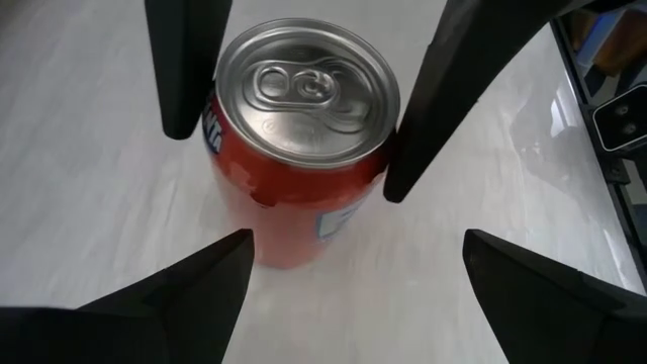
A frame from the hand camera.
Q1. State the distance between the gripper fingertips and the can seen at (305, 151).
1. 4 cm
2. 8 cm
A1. 1

